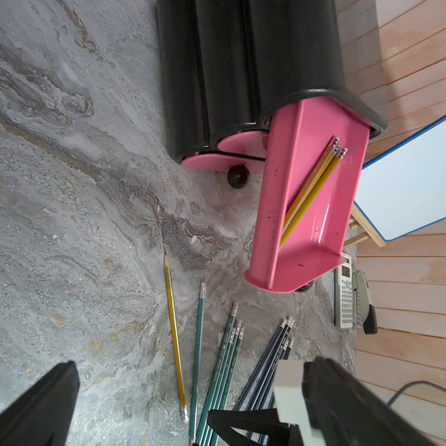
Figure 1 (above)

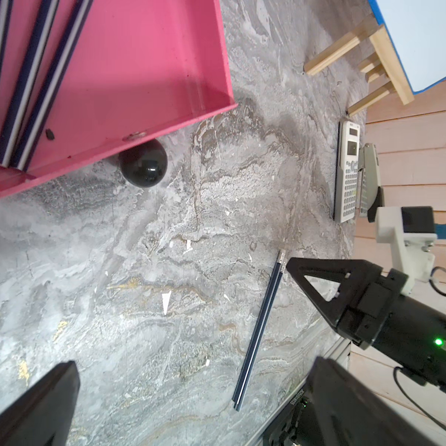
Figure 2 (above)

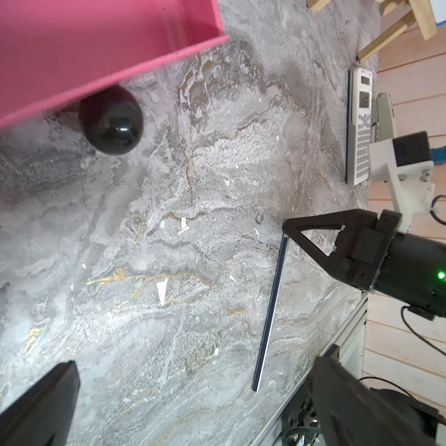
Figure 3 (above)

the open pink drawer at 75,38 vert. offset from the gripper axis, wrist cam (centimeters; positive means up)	11
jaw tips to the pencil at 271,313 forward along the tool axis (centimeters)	16
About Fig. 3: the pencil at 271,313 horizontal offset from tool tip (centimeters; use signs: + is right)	9
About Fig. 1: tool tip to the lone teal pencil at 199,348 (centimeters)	22
